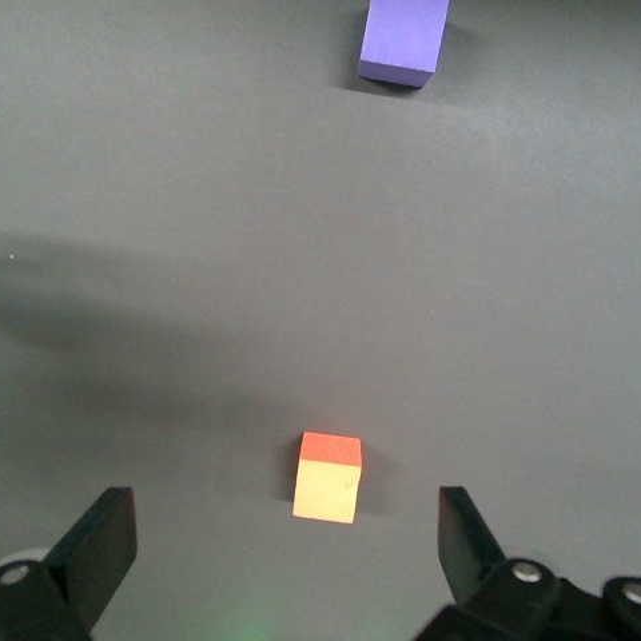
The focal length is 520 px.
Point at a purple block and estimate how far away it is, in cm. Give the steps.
Position in the image: (403, 38)
Edge pixels: (363, 32), (439, 45)
Size in the image = sqrt((439 - 363)**2 + (45 - 32)**2) = 77 px
Real size ~ 6.1 cm
Depth = focal length * real size / size in the image = 520 * 6.1 / 77 = 41.2 cm
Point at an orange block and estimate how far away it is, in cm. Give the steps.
Position in the image: (329, 478)
Edge pixels: (322, 519), (333, 436)
Size in the image = sqrt((333 - 322)**2 + (519 - 436)**2) = 84 px
Real size ~ 8.2 cm
Depth = focal length * real size / size in the image = 520 * 8.2 / 84 = 50.8 cm
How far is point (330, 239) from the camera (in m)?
0.501
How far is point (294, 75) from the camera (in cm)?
47.0
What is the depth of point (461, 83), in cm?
46.3
